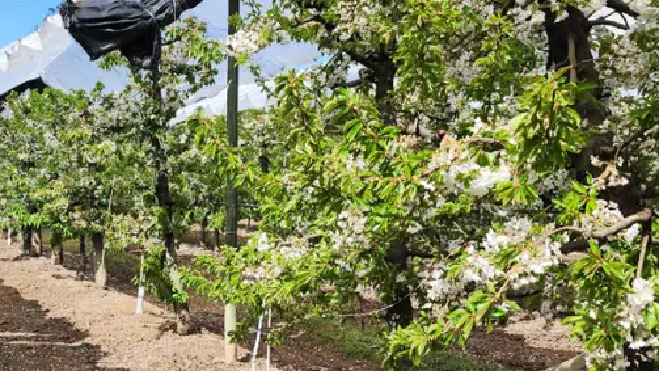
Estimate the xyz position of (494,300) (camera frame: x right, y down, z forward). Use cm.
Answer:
(98, 71, 431)

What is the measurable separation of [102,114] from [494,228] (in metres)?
15.1

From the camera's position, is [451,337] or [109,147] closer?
[451,337]

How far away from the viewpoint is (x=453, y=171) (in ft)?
14.7

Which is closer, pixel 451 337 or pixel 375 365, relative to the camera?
pixel 451 337

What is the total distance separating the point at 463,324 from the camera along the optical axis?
173 inches

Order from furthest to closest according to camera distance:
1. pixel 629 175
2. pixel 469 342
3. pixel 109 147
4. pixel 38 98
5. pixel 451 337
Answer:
pixel 38 98
pixel 469 342
pixel 109 147
pixel 629 175
pixel 451 337

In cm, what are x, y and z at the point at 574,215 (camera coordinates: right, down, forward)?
(154, 20, 461)

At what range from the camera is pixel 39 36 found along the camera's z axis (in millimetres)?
24744

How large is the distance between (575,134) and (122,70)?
588 inches

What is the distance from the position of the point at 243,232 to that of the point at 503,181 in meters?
39.8

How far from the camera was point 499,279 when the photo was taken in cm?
489

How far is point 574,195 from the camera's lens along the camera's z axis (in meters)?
4.61

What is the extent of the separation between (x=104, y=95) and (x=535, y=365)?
13.4m

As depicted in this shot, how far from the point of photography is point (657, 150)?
21.5ft

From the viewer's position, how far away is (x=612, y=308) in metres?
4.17

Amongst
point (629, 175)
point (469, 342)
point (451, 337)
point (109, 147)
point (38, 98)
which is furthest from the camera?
point (38, 98)

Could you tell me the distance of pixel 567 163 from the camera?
559 centimetres

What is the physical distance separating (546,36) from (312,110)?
2.35 m

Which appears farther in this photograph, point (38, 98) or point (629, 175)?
point (38, 98)

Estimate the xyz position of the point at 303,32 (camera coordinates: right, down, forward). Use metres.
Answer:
(-0.37, -1.94, 8.63)

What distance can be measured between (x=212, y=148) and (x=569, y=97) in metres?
3.91

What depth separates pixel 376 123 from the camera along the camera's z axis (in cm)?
541
